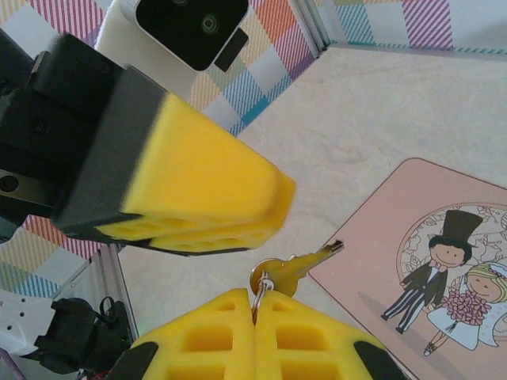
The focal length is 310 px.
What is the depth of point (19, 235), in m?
0.657
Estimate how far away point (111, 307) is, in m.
0.579
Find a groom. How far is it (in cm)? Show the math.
Position in the image: (423, 285)
Edges: (396, 330), (472, 214)
Span in the image = √((472 - 396)² + (330 - 214)²) = 139 px
Physical span ≈ 12.2 cm
Depth = focal length · physical span / span in the image = 310 · 12.2 / 139 = 27.2 cm
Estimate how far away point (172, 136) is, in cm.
8.2
